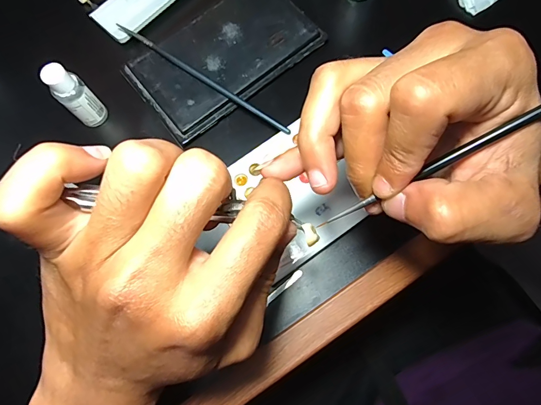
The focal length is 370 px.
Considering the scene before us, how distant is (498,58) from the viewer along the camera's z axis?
13.1 centimetres

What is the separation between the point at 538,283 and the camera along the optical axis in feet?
3.47

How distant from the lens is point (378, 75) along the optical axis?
0.15m

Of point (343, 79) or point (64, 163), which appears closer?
point (64, 163)

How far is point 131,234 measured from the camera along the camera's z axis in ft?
0.43

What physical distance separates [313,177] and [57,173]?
9.6cm

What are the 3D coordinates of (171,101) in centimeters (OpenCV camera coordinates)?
(-8.0, -8.2, 30.2)

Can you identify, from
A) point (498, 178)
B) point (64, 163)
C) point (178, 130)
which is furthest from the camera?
point (178, 130)

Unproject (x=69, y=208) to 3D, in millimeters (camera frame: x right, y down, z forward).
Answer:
(-73, 2, 135)

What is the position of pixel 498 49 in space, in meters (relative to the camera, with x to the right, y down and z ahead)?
(0.081, -0.054, 0.133)

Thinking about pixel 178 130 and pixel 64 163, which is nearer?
pixel 64 163

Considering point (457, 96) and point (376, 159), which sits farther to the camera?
point (376, 159)

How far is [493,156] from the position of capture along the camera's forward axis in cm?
15.2

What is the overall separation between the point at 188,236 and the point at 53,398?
0.11 m

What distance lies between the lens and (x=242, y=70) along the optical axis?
30.6 centimetres

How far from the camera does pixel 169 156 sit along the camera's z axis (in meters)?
0.13

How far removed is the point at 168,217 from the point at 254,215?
0.109 ft

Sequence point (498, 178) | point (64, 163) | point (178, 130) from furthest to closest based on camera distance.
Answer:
1. point (178, 130)
2. point (498, 178)
3. point (64, 163)

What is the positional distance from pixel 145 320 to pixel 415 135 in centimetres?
11.6

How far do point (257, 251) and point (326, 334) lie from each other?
0.482ft

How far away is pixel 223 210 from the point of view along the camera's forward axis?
16.2 centimetres

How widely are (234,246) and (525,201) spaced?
0.11 metres

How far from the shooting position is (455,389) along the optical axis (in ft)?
1.32
